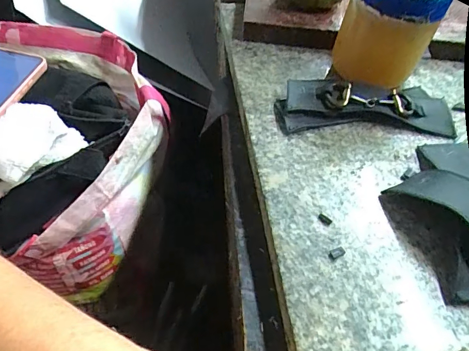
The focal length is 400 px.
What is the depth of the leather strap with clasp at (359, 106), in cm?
33.0
